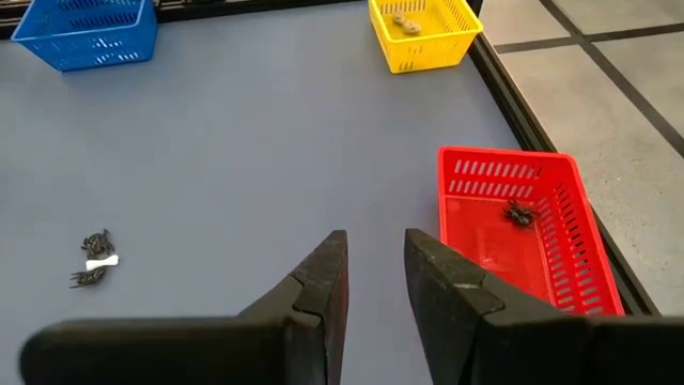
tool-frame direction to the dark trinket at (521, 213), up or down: down
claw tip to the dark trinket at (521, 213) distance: 25.8 cm
